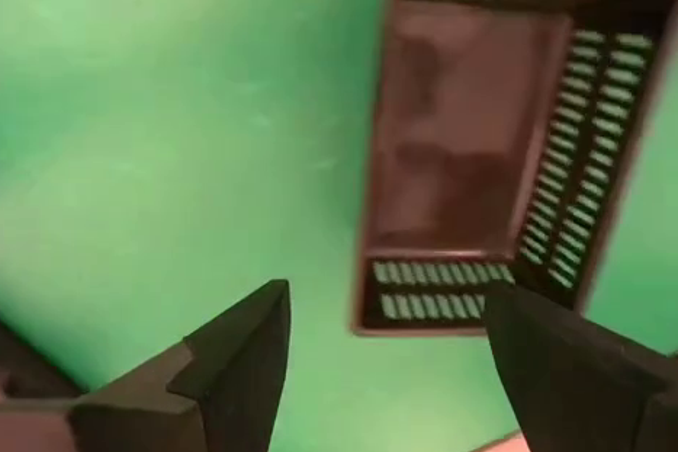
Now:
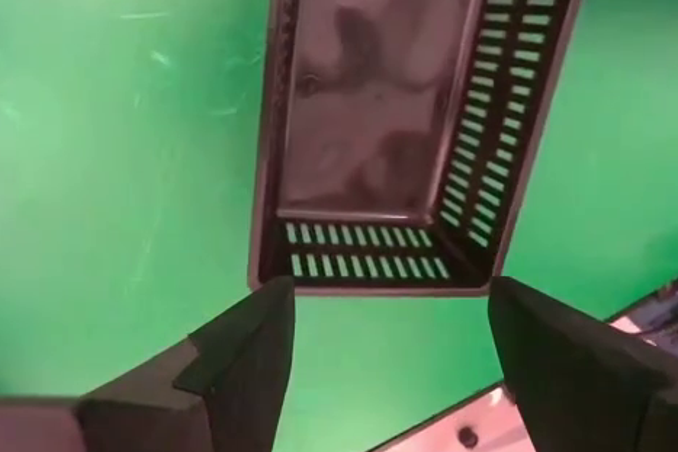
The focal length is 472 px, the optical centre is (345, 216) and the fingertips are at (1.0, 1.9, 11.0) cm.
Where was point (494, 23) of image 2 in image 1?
[577, 76]
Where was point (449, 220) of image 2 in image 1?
[530, 257]
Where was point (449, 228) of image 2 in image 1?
[531, 266]
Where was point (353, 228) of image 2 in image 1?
[438, 267]
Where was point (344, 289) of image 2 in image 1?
[431, 330]
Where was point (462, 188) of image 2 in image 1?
[544, 228]
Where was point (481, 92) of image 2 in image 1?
[564, 139]
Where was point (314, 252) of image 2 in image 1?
[402, 291]
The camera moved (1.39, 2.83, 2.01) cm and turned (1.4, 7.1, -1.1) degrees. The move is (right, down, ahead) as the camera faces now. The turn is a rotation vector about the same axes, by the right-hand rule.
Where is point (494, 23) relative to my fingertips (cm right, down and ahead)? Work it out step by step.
Same point in image 1: (577, 76)
Lens distortion: small
Corrected for the turn = (577, 76) rotated by (-1.4, -7.1, 1.1) degrees = (509, 99)
Parallax in y = 99 - 23 = 76 px
Pixels from centre = 99 - 216 = -117 px
Depth = (focal length * move down - pixels from centre * move ahead) / parallax = (472 * 2.83 - (-117) * 2.01) / 76 = (1335.76 - (-235.17)) / 76 = 1570.93 / 76 = 20.7 cm
Right of the camera = (x - centre x) * depth / focal length = (494 - 345) * 20.7 / 472 = 6.5 cm
Down from the camera = (y - centre y) * depth / focal length = (23 - 216) * 20.7 / 472 = -8.5 cm
Offset = (right, down, depth) - fingertips = (6.5, -8.5, 20.7) - (1.0, 1.9, 11.0) = (5.5, -10.4, 9.7) cm
Would the fingertips close on that exact spot? no
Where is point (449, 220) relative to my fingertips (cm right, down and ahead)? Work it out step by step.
Same point in image 1: (530, 257)
Lens distortion: small
Corrected for the turn = (530, 257) rotated by (-1.4, -7.1, 1.1) degrees = (465, 270)
Parallax in y = 270 - 220 = 50 px
Pixels from centre = 270 - 216 = 54 px
Depth = (focal length * move down - pixels from centre * move ahead) / parallax = (472 * 2.83 - 54 * 2.01) / 50 = (1335.76 - 108.54) / 50 = 1227.22 / 50 = 24.5 cm
Right of the camera = (x - centre x) * depth / focal length = (449 - 345) * 24.5 / 472 = 5.4 cm
Down from the camera = (y - centre y) * depth / focal length = (220 - 216) * 24.5 / 472 = 0.2 cm
Offset = (right, down, depth) - fingertips = (5.4, 0.2, 24.5) - (1.0, 1.9, 11.0) = (4.4, -1.7, 13.5) cm
Would the fingertips close on that exact spot? no
